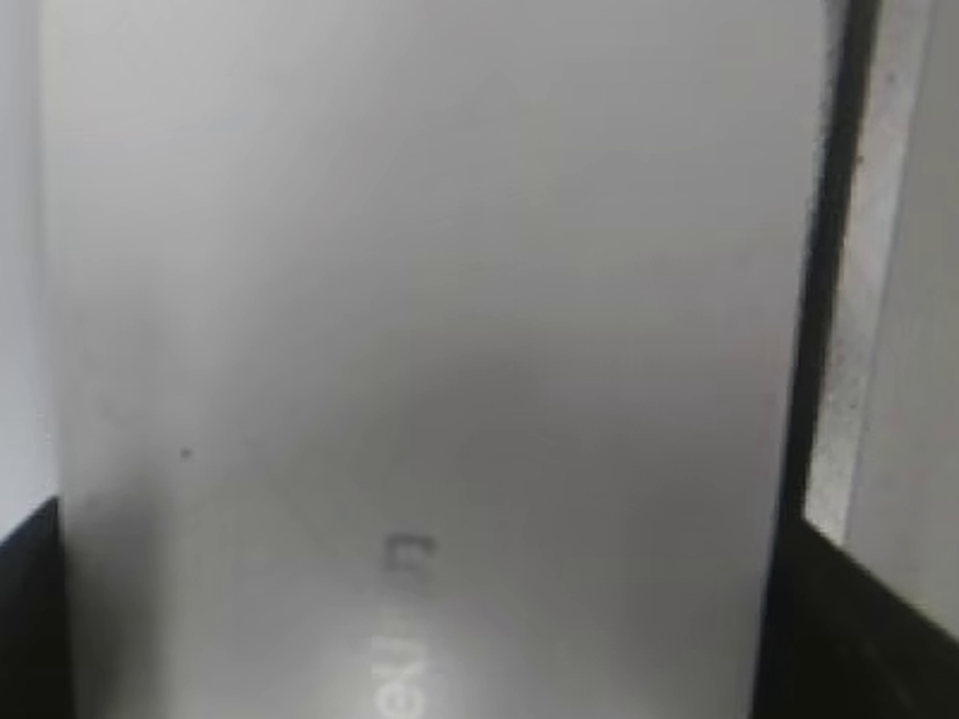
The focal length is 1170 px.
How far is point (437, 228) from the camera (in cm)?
9.3
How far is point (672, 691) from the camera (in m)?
0.102
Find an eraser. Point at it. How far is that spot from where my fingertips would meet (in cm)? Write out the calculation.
Where the fingertips would meet: pixel (404, 569), depth ≈ 12.1 cm
Eraser: pixel (411, 272), depth ≈ 9.4 cm
Forward = object depth - fingertip depth = 9.4 - 12.1 = -2.7 cm
Right of the fingertips ≈ 0.1 cm
Down from the fingertips ≈ -3.0 cm
Distance = √(forward² + right² + down²) = √((-2.7)² + 0.1² + (-3.0)²) = 4.0 cm
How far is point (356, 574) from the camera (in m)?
0.099
